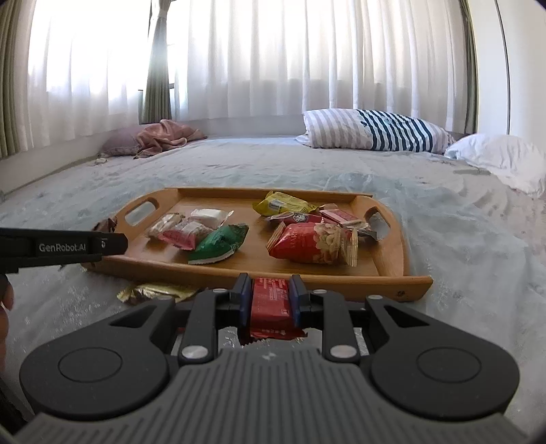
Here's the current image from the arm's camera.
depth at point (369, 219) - 34.9 cm
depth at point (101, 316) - 17.6 cm
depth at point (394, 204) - 37.7 cm
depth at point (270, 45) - 145.2 cm
